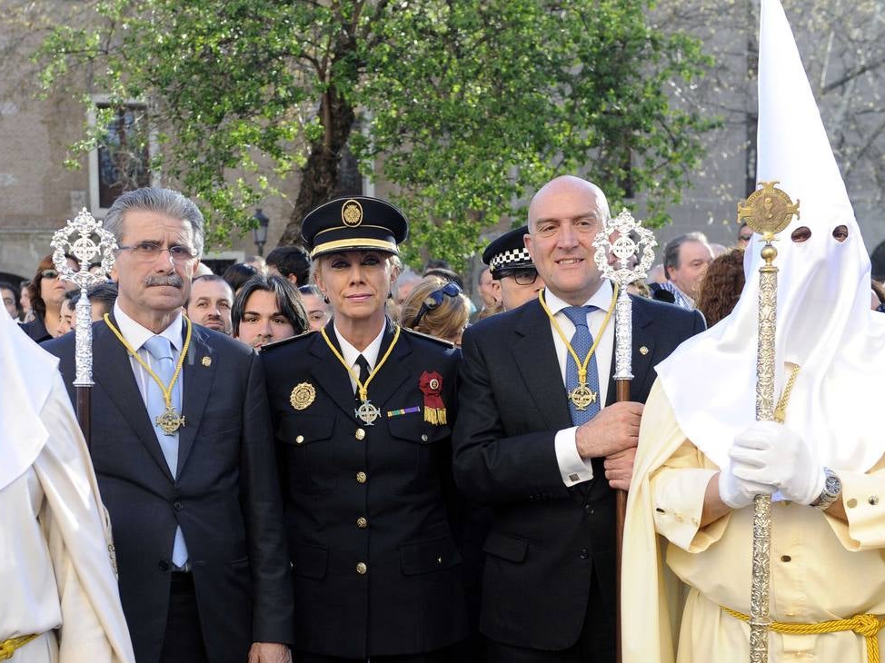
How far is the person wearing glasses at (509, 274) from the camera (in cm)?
557.4
